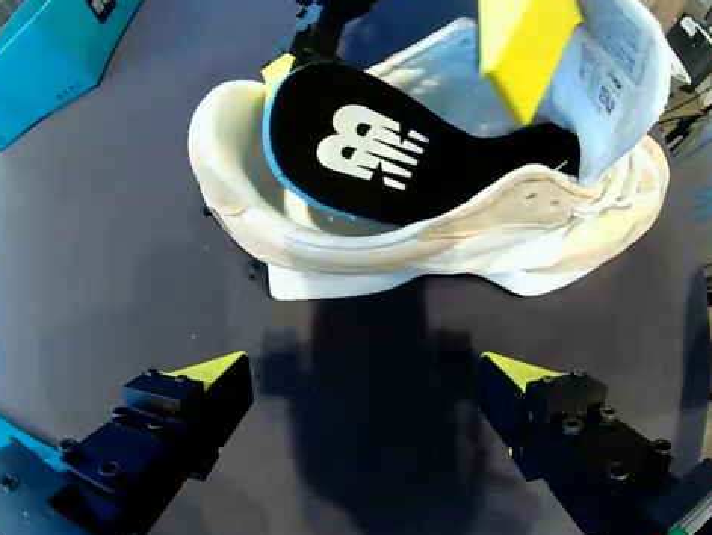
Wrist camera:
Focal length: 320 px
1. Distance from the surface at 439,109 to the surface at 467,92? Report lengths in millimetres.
17 millimetres
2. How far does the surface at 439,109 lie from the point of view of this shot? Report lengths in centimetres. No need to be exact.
14 centimetres
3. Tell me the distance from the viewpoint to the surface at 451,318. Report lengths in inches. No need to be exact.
7 inches
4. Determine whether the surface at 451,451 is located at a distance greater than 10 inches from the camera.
no
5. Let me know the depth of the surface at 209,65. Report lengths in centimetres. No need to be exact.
23 centimetres
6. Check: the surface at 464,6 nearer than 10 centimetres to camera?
no
